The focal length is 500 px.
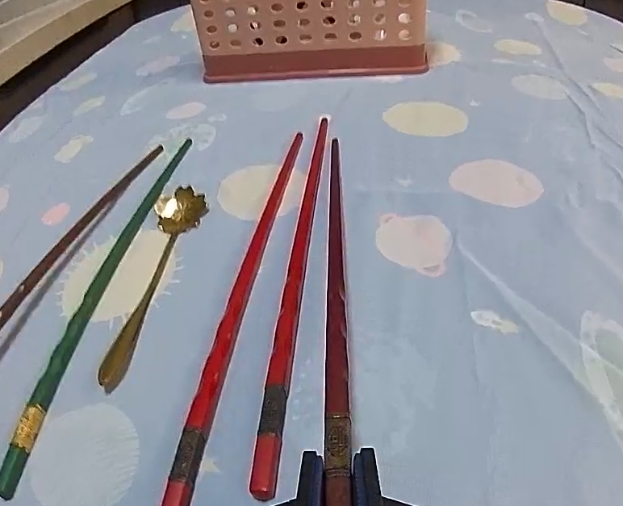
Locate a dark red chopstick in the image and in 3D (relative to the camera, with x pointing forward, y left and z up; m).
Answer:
(335, 303), at (0.195, -0.009, -0.020)

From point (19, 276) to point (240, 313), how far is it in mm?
140

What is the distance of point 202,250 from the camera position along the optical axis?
0.233 meters

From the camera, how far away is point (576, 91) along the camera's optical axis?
1.105ft

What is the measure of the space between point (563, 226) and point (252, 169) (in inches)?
6.60

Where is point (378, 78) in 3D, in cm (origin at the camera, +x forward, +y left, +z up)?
(36.7, -4.9, 13.5)

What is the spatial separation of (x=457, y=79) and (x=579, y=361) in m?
0.262

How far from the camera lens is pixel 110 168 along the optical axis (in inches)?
12.31

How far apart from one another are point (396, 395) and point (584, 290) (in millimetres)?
95

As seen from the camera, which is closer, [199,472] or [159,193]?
[199,472]

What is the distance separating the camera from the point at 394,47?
0.365 meters

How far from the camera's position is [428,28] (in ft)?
1.525

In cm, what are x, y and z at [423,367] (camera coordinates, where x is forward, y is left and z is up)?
(17.0, -3.9, -4.0)

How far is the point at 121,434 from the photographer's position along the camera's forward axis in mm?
162

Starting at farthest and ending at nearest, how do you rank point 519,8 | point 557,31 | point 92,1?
point 92,1
point 519,8
point 557,31

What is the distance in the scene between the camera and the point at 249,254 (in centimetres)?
22.4

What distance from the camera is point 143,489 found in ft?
0.476

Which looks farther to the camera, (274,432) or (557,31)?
(557,31)
